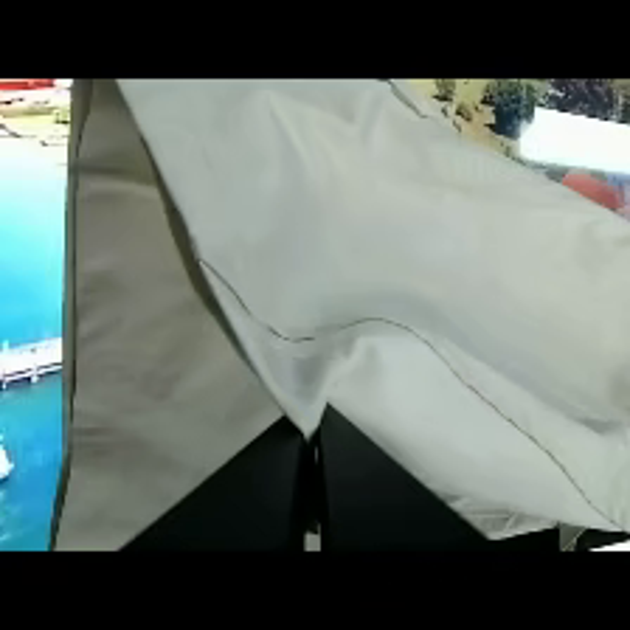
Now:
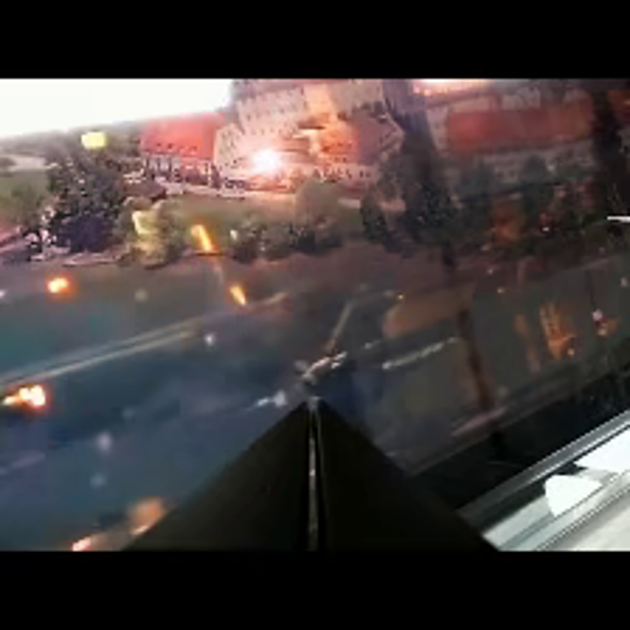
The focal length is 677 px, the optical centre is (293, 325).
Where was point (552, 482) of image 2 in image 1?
out of view
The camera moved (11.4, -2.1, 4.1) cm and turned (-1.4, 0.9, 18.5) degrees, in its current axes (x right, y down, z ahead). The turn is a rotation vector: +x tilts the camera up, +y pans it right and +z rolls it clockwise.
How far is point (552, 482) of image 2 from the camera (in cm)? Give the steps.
Match in image 1: out of view, so can't triangulate
Estimated depth ≈ 49.3 cm
